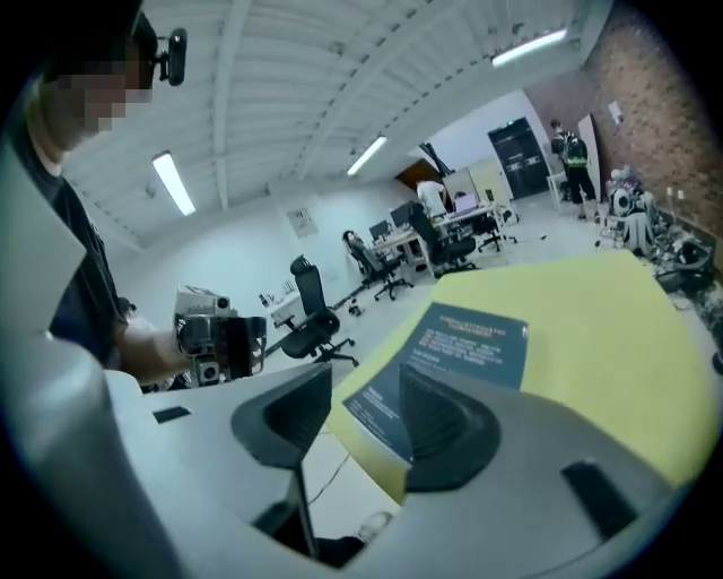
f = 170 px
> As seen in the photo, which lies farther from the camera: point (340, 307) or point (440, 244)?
point (340, 307)
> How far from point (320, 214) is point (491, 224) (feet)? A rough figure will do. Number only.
11
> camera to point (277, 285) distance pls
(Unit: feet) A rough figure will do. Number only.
10
